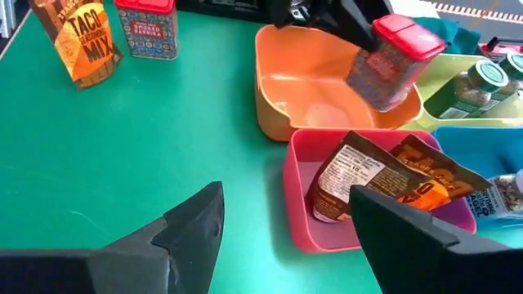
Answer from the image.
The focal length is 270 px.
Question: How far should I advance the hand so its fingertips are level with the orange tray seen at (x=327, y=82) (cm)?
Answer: 33.1 centimeters.

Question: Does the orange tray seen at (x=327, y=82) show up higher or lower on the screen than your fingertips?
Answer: Higher.

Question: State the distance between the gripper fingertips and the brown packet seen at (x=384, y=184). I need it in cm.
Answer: 16.5 centimeters.

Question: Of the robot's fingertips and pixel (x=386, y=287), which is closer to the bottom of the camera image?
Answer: Pixel (x=386, y=287).

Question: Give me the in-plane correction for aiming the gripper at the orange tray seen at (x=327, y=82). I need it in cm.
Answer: Right by 8.5 centimeters, up by 0.8 centimeters.

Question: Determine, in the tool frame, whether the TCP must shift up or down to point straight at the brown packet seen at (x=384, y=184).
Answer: Down.

